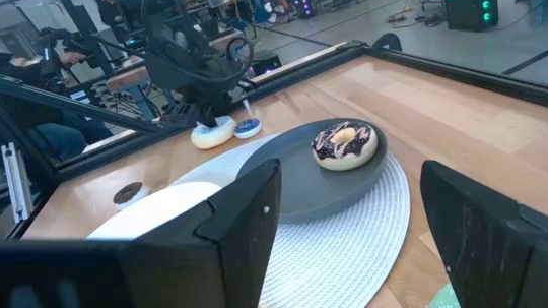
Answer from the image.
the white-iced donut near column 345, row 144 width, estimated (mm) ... 78
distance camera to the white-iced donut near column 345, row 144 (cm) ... 38.9
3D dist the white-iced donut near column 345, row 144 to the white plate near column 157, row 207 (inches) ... 9.7
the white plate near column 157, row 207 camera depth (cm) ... 40.9
